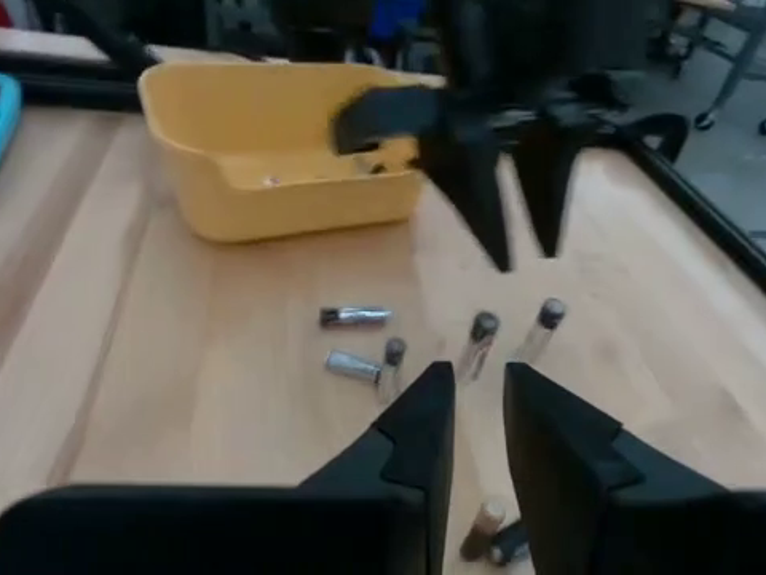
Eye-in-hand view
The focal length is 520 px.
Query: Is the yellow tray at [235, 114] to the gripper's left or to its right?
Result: left
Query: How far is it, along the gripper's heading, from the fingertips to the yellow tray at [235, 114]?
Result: about 33.7 centimeters
